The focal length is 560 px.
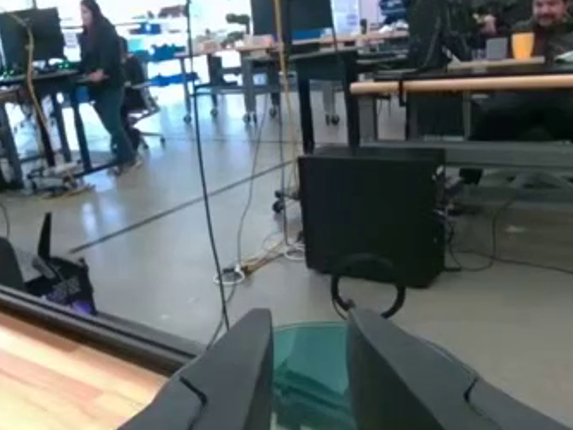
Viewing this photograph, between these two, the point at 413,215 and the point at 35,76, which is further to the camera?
the point at 35,76

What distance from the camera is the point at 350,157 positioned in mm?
2454

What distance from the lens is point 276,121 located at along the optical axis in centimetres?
519.4

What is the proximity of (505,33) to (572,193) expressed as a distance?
32.10 inches

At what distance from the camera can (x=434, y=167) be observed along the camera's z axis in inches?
91.37

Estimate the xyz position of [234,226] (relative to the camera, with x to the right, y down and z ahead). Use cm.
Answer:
(-31.5, 7.0, 335.3)

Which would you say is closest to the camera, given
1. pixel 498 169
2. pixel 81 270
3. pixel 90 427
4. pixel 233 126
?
pixel 90 427

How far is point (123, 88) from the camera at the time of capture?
404.6 cm

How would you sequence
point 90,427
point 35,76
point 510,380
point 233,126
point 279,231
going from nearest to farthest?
1. point 90,427
2. point 510,380
3. point 279,231
4. point 35,76
5. point 233,126

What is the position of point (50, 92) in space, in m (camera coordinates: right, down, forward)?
(-1.622, -0.844, 3.778)

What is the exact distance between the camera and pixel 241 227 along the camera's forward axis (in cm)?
331.1

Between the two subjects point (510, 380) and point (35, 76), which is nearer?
point (510, 380)

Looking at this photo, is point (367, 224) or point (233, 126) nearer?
point (367, 224)

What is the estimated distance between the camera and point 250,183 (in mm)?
4094

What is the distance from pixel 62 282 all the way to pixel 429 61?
1.993 m

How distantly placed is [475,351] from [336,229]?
0.818 metres

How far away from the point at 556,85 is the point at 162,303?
180.2cm

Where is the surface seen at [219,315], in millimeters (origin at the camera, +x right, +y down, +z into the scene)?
(-282, 421, 2298)

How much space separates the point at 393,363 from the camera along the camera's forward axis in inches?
3.22

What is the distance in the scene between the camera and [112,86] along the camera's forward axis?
401.4 centimetres

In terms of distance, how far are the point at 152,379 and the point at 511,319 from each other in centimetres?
207.2

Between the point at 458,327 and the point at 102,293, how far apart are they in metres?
1.587

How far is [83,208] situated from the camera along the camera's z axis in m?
3.878
